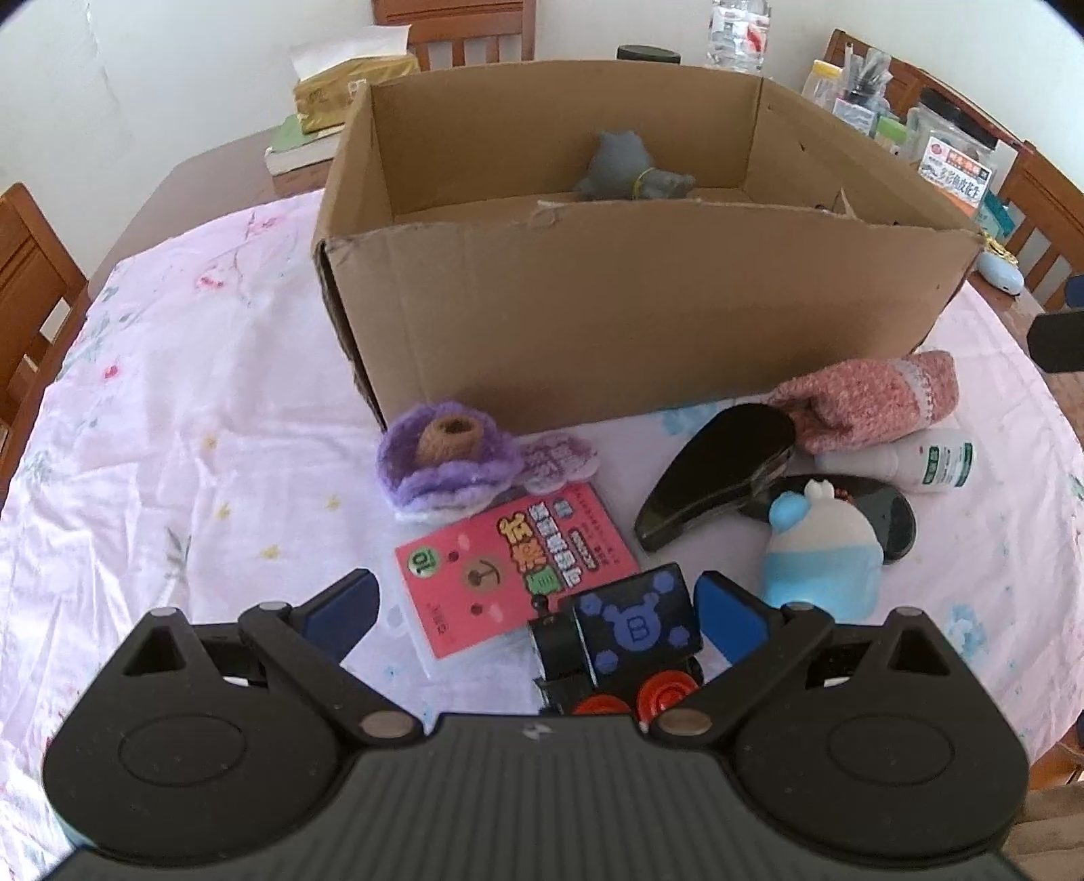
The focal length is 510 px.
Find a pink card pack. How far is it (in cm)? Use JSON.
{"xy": [515, 563], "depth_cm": 17.3}
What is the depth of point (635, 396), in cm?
20.5
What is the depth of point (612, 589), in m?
0.136
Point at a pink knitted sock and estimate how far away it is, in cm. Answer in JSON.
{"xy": [874, 404], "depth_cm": 15.7}
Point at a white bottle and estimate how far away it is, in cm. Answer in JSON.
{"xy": [929, 461], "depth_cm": 18.2}
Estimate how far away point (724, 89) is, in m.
0.273
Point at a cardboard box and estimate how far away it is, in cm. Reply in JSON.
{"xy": [644, 319], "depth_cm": 16.6}
